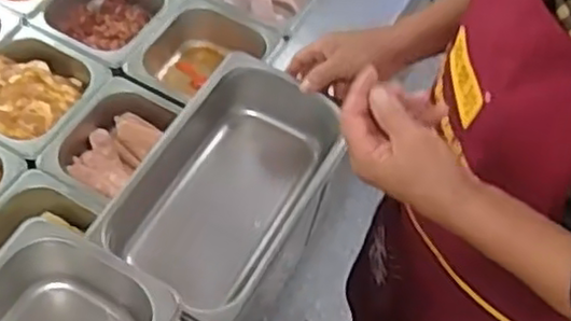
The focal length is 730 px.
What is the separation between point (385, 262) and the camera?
892mm

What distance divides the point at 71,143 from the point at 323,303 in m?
0.90

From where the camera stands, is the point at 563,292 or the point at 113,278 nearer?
the point at 563,292

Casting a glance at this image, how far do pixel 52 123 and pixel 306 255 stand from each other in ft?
3.08

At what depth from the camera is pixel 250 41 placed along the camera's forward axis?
1015 millimetres

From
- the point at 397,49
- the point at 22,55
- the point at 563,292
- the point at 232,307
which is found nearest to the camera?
the point at 563,292

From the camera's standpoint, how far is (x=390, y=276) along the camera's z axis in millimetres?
880

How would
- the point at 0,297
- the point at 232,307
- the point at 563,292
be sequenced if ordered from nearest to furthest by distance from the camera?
1. the point at 563,292
2. the point at 0,297
3. the point at 232,307

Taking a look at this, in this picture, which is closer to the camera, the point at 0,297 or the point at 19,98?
the point at 0,297

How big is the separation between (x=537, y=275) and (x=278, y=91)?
0.40m

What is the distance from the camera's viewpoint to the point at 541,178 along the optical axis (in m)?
0.60

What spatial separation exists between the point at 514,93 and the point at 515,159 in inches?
2.21

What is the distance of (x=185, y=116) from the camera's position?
0.83 metres

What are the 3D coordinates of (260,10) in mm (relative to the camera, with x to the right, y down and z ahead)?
(-40, -228, 1124)

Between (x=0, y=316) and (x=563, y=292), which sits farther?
(x=0, y=316)

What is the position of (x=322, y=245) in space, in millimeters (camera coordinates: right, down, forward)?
(84, 198, 1723)

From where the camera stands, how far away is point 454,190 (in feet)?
1.83

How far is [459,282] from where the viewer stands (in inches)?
30.44

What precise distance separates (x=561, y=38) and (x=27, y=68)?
2.170ft

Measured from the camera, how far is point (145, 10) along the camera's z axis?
1083 millimetres

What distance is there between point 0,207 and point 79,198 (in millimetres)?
91

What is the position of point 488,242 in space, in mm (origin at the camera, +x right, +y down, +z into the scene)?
(149, 61, 563)

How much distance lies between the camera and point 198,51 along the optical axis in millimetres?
1078
